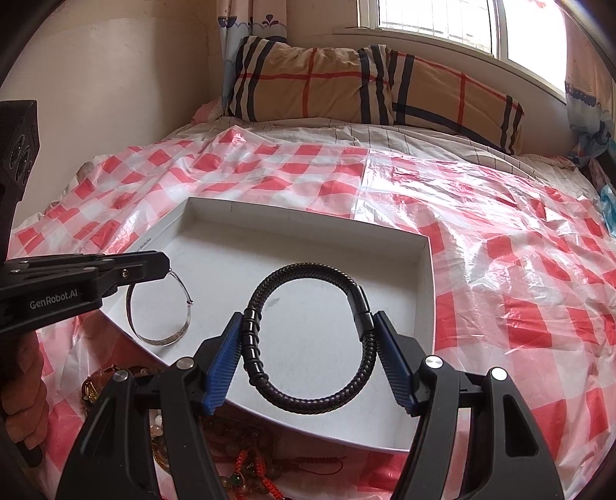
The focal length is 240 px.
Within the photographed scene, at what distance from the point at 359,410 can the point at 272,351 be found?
7.6cm

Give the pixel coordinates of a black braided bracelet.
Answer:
(308,334)

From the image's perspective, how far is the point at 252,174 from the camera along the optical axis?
44.3 centimetres

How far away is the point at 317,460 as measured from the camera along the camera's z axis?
105 millimetres

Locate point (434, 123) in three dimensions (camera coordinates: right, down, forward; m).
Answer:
(0.438, -0.471, 0.646)

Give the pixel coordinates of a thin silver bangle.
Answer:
[161,312]

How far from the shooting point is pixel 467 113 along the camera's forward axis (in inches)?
23.07

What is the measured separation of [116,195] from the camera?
0.397 meters

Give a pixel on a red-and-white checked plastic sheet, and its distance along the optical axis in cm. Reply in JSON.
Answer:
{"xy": [500, 230], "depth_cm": 25.2}

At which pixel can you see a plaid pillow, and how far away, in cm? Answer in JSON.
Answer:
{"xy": [346, 84], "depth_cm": 64.8}

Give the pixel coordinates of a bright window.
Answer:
(442, 23)

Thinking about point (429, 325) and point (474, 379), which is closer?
point (474, 379)

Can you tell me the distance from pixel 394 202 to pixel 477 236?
130 mm

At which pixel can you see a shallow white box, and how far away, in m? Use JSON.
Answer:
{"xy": [431, 277], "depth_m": 0.167}

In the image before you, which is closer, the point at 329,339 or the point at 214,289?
the point at 329,339

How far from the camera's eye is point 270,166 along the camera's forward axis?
1.530 feet

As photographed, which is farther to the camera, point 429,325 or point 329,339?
point 329,339

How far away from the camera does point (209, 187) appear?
41.7 cm

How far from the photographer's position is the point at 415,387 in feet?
0.209

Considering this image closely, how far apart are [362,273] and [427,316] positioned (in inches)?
3.10

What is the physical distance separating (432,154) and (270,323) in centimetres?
59.7

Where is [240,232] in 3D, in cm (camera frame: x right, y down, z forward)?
(-7.9, -3.0, 26.5)

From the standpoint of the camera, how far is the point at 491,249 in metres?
0.208
